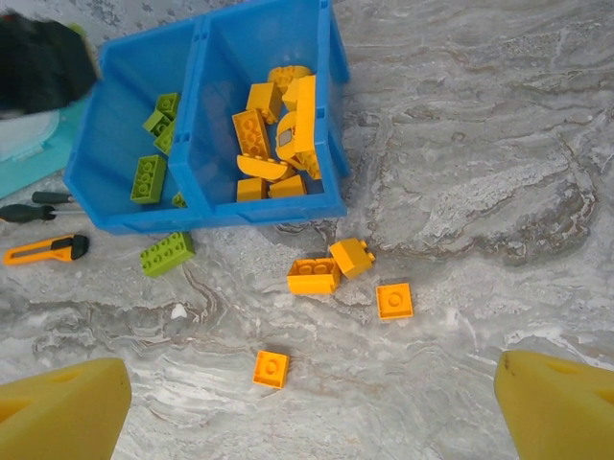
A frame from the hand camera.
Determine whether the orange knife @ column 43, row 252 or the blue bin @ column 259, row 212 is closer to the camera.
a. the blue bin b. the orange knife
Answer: a
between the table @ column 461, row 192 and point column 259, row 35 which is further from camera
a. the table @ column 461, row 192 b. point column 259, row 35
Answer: b
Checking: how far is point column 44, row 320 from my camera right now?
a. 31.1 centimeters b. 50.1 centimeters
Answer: b
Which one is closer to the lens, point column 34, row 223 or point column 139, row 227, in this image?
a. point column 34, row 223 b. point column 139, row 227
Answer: b
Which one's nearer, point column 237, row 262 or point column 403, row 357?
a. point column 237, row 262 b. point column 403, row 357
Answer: b
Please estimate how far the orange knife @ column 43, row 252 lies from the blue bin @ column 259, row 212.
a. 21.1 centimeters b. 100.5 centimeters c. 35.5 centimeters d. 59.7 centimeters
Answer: c
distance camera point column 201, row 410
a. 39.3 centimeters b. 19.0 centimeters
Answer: a
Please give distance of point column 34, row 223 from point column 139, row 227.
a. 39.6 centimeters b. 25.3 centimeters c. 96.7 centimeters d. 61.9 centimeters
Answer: b
